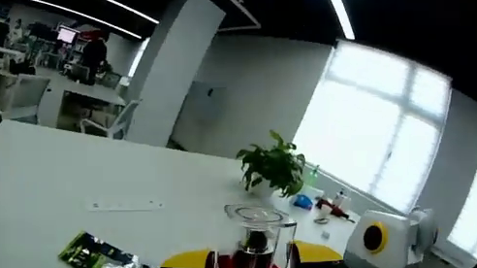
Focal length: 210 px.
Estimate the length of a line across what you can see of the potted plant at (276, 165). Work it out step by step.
Actual size ≈ 32.2 cm
Edges: (245, 186), (295, 154)
Size in the image = √((295 − 245)² + (186 − 154)²) = 59 px
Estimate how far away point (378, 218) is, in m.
0.15
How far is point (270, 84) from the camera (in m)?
2.98
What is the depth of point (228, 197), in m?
0.95
